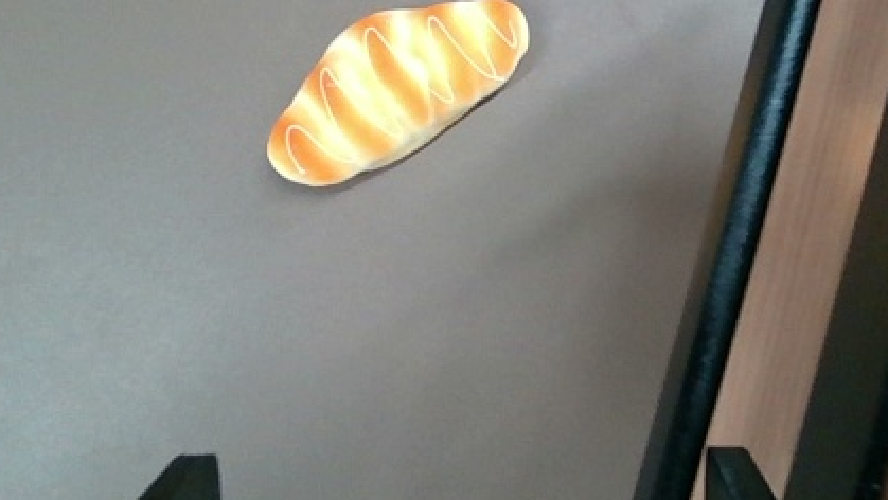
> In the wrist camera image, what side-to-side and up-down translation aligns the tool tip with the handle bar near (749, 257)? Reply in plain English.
Correction is 51 mm to the right and 40 mm up.
